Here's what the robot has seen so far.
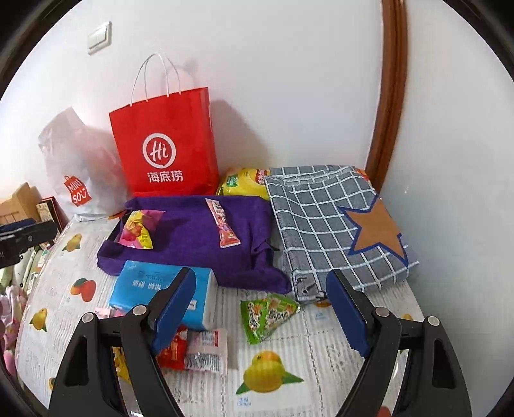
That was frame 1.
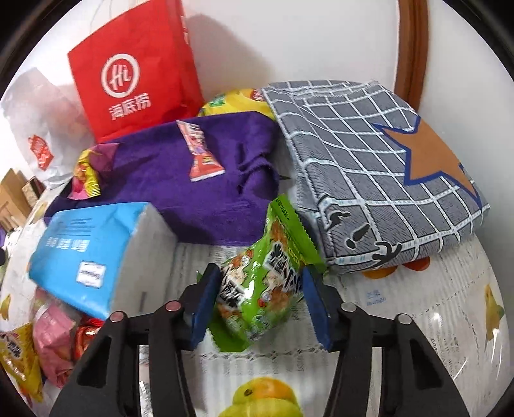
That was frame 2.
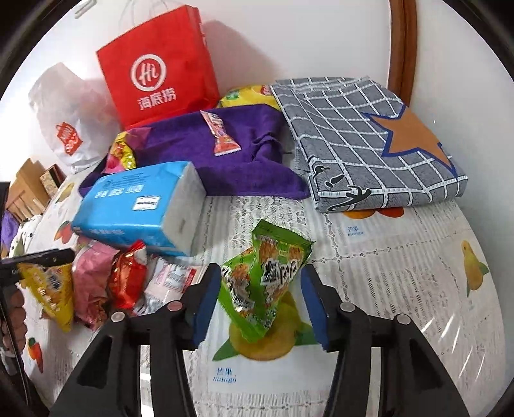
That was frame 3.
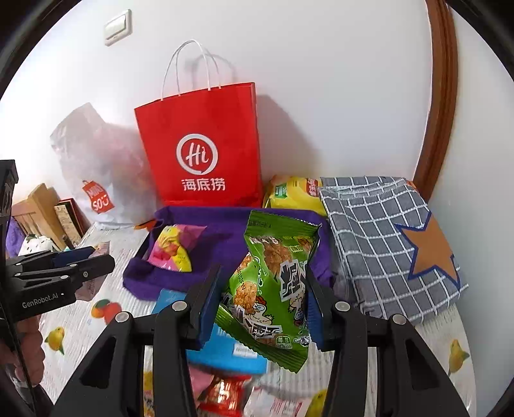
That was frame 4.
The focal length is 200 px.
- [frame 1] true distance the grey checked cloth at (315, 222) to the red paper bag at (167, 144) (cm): 34.7
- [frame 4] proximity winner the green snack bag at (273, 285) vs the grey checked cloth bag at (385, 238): green snack bag
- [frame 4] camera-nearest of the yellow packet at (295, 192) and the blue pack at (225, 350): blue pack
